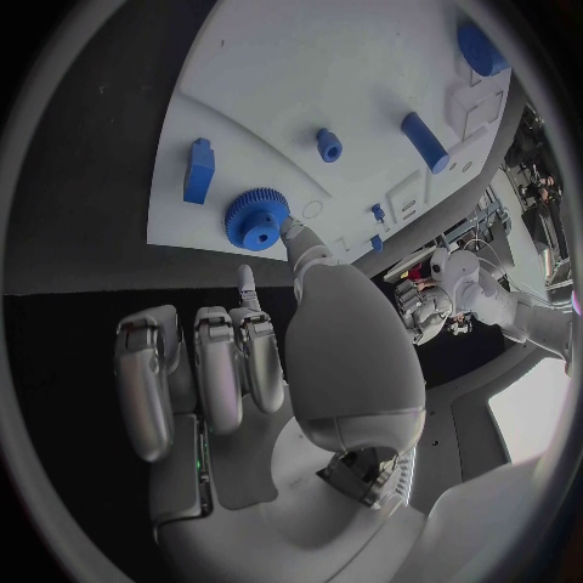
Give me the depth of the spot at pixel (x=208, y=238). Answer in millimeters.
Roughly 142 mm.
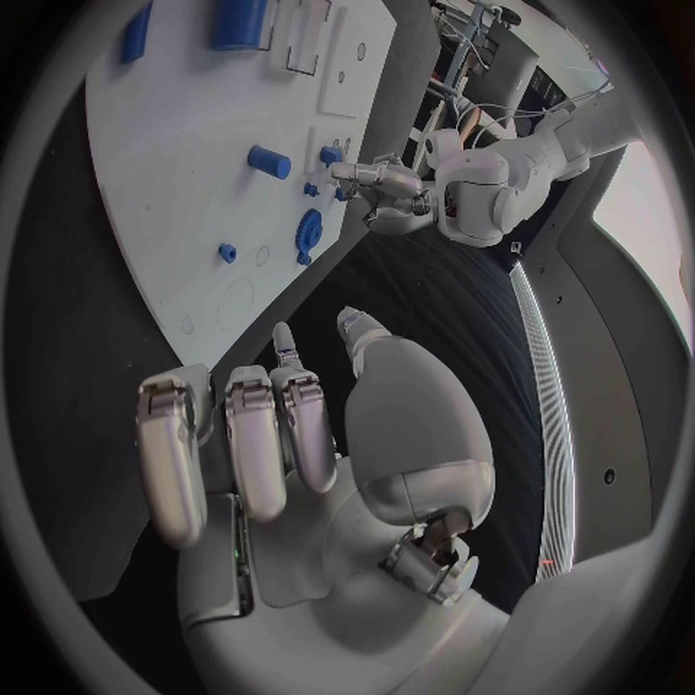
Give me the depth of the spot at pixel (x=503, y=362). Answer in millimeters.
Roughly 1179 mm.
